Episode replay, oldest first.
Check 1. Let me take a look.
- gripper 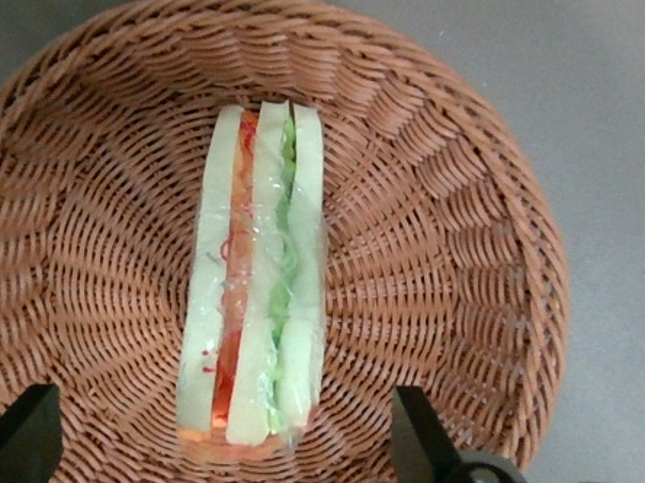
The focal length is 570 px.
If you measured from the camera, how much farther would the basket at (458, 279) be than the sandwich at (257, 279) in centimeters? 8.4 cm
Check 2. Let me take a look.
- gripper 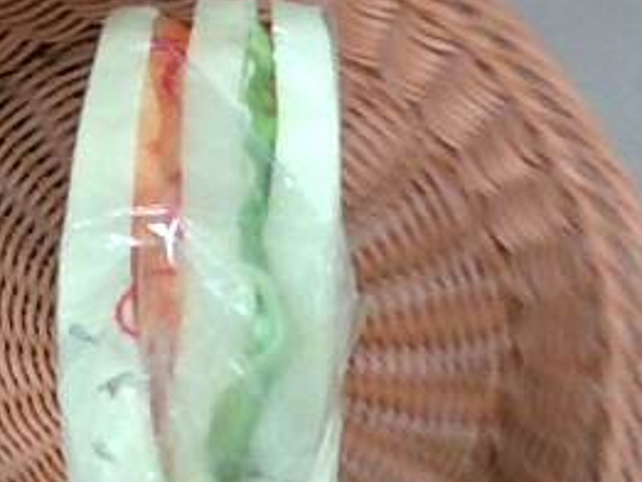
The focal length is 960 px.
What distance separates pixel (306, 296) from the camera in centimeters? 13.6 cm
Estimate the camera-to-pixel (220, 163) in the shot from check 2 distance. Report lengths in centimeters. 13.7 cm
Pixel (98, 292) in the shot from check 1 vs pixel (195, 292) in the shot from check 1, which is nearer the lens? pixel (195, 292) in the shot from check 1
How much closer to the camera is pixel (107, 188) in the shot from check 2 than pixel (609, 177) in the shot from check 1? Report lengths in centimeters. 15.8 cm
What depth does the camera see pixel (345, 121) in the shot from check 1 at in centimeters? 27.6 cm
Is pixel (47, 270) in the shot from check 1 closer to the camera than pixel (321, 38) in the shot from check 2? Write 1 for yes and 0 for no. 0
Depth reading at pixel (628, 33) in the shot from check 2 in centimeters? 31.0 cm
